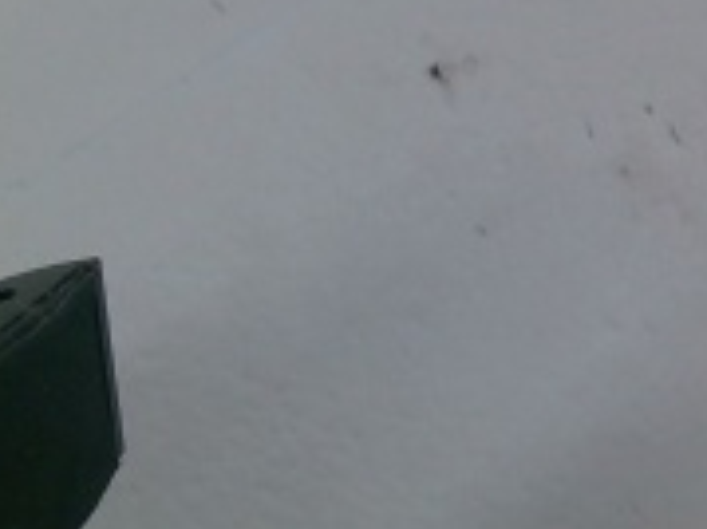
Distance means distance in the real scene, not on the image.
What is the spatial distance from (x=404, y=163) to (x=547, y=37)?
53 millimetres

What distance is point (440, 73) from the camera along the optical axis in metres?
0.206

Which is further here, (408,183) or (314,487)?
(408,183)

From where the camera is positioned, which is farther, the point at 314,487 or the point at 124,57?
the point at 124,57

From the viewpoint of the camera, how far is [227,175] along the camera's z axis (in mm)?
194

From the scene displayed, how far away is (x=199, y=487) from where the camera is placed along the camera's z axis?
16.4cm

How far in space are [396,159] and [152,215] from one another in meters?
0.055

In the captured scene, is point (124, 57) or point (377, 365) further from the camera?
point (124, 57)

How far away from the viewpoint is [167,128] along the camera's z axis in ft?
0.654

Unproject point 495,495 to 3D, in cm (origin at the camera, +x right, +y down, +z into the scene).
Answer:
(2.7, 4.4, 16.2)

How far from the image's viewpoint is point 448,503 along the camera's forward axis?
0.530 ft

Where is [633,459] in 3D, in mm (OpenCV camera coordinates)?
(55, 38, 164)

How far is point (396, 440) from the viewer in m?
0.167

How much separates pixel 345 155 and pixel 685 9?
9.9 cm

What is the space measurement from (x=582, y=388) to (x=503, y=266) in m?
0.031

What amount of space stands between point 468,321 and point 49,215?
0.092 m

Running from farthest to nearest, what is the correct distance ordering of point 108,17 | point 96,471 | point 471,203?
point 108,17 → point 471,203 → point 96,471

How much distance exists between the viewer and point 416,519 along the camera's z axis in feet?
0.527

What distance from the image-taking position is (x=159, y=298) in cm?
18.1

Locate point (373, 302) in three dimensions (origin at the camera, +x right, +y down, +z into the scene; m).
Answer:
(0.005, 0.008, 0.180)

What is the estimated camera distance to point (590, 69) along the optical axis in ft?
0.676

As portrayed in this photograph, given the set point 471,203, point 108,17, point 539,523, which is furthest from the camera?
point 108,17

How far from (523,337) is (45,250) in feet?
0.332
